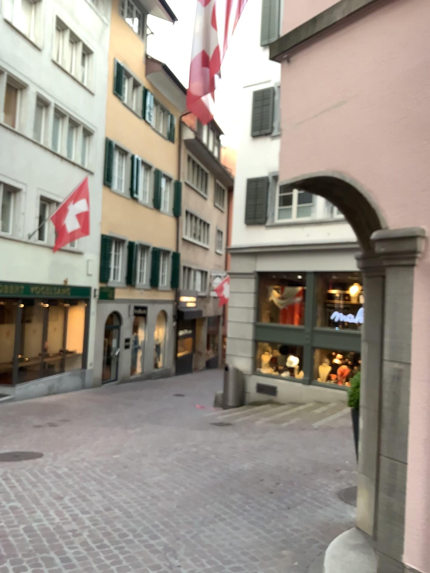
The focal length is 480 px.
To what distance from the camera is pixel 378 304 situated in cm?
366

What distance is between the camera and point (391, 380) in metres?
2.63

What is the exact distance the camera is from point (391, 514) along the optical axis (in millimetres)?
2562

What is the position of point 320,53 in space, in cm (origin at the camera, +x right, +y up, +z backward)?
(69, 153, -320)

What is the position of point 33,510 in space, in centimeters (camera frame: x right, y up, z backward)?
(-162, -201, -431)

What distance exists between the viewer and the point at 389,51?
8.98 feet

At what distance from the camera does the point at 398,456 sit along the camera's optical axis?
2533 millimetres

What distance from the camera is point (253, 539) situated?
391 centimetres

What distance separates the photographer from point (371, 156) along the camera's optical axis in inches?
111

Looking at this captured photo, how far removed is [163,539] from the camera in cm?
384

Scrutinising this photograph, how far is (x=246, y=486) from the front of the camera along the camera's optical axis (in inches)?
196

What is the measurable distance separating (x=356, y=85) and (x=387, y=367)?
1685 mm

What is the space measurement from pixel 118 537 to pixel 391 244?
3054 mm

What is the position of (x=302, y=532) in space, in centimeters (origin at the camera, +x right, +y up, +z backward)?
(72, -207, -405)

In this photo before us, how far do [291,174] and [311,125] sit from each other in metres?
0.34
